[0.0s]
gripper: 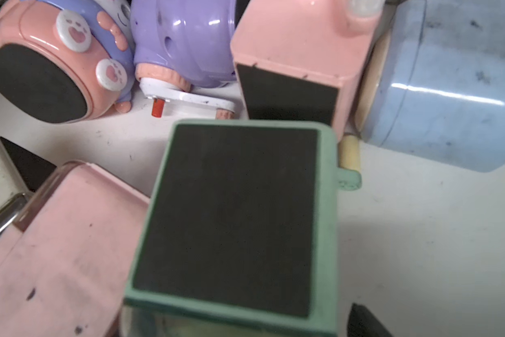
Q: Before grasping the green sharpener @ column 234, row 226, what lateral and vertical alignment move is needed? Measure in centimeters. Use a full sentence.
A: Aiming the tool tip at the green sharpener @ column 234, row 226 without moving forward requires 0.5 cm to the left and 4.4 cm up.
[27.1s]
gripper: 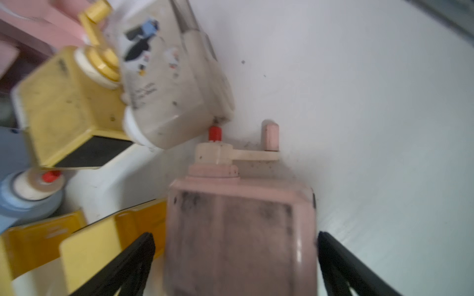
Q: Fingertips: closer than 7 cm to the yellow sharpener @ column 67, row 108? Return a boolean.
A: False
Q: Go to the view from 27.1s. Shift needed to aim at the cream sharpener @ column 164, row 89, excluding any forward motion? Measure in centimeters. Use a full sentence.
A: The gripper is lined up with the cream sharpener @ column 164, row 89 once it moves 4.7 cm to the left and 7.1 cm up.
